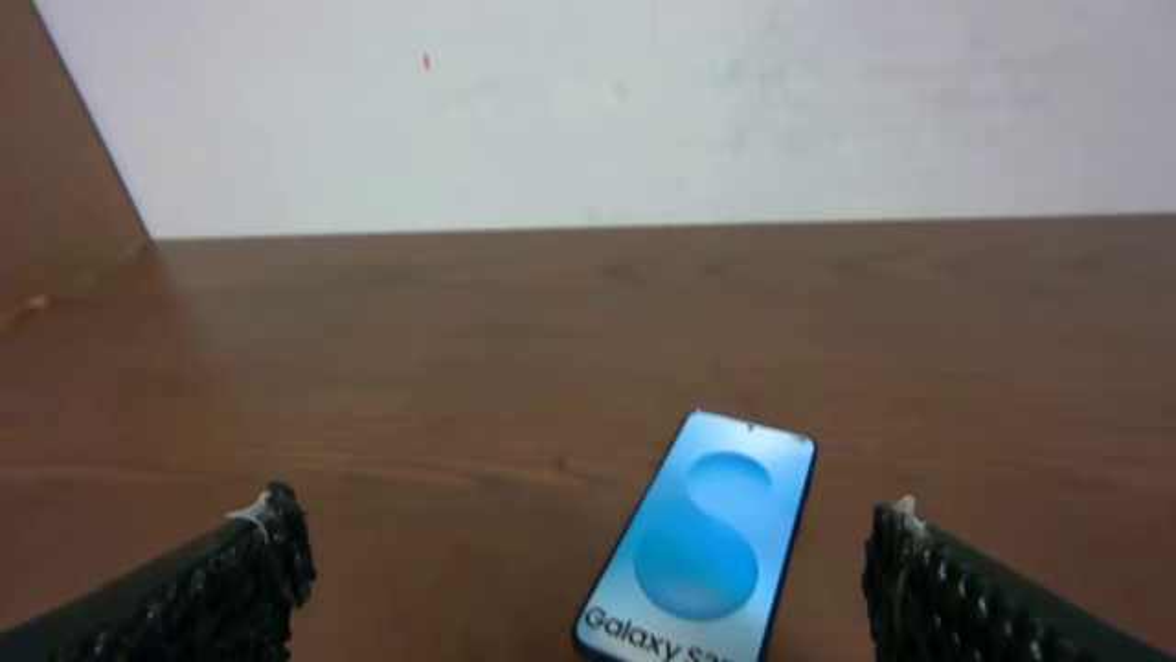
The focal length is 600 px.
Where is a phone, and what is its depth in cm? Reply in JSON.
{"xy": [680, 605], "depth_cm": 25.0}
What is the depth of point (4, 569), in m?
0.299
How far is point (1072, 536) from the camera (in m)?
0.276
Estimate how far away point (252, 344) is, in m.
0.467
